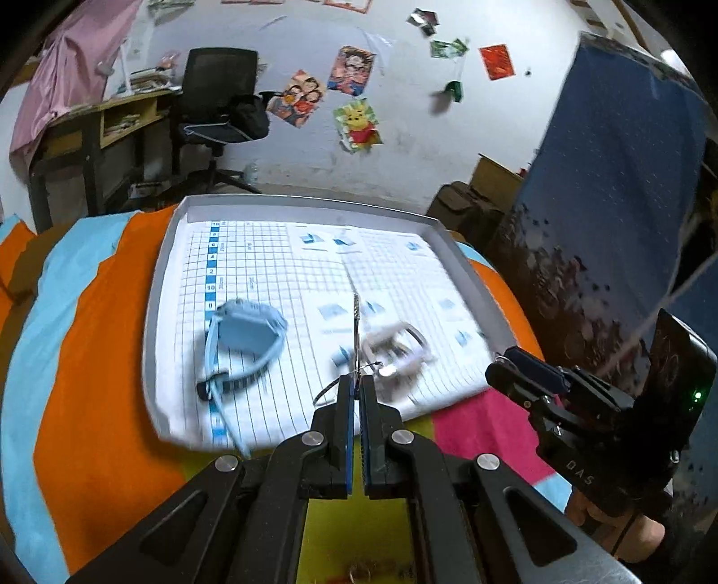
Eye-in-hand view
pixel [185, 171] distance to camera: 148.2cm
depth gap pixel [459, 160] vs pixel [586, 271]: 131.7cm
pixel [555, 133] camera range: 71.8cm
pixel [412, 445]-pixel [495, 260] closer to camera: pixel [412, 445]
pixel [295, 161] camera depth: 175.0cm
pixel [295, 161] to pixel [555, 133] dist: 165.7cm
